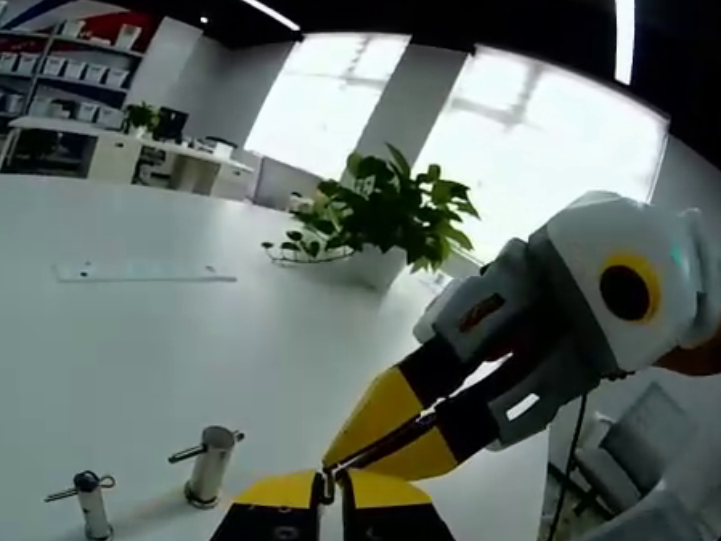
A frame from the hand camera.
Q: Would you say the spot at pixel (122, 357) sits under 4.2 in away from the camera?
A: No
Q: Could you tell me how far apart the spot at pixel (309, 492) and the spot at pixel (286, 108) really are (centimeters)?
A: 439.4 cm
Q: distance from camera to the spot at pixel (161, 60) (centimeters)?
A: 382.7 cm
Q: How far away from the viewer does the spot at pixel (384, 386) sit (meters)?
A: 0.124 m
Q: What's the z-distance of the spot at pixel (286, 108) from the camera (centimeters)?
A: 384.2 cm
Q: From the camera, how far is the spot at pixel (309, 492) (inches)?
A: 3.3 in
